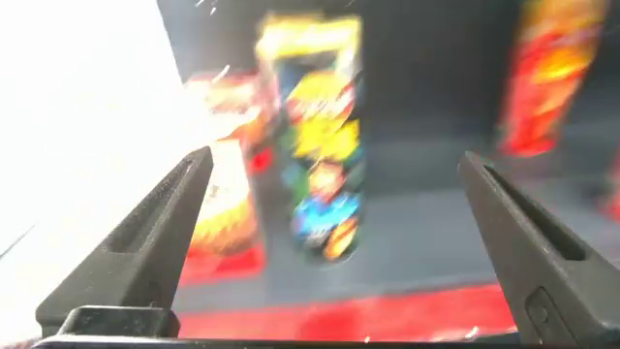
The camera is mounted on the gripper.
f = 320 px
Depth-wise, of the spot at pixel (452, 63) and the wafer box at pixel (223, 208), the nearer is the wafer box at pixel (223, 208).
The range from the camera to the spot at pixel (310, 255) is 29 cm.
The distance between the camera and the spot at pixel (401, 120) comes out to 51 cm.
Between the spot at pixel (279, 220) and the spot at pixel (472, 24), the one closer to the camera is the spot at pixel (279, 220).
